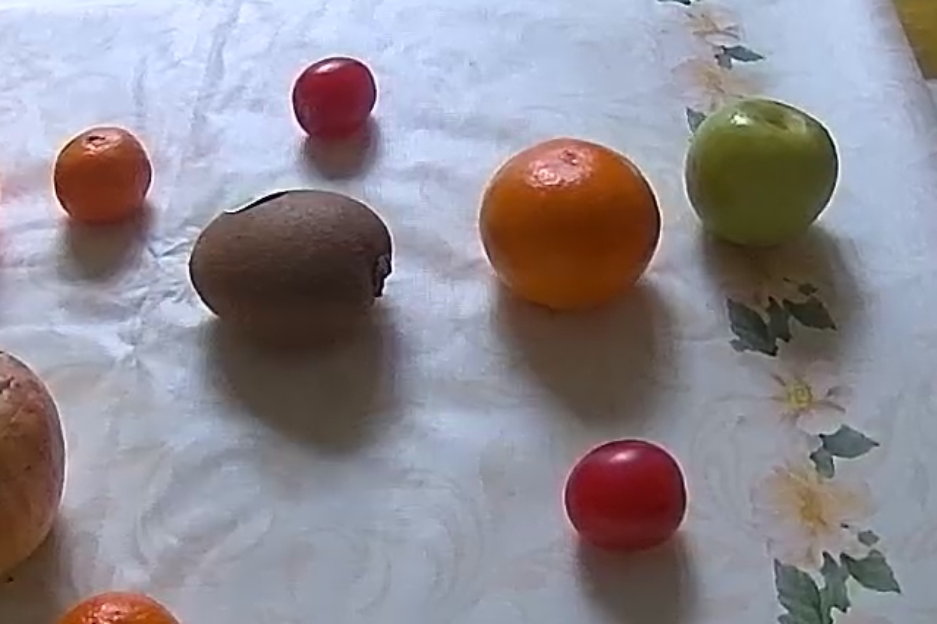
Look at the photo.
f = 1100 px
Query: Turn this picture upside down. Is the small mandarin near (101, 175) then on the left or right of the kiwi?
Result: right
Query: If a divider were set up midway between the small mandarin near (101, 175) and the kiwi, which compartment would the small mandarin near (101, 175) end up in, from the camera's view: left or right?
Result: left
